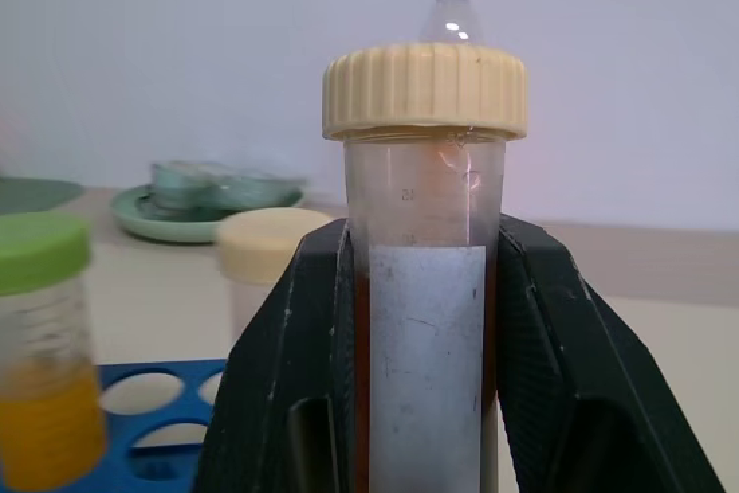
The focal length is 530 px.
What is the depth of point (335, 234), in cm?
8.7
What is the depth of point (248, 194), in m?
0.524
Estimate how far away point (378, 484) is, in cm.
8.0
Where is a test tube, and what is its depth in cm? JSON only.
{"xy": [16, 266], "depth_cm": 13.5}
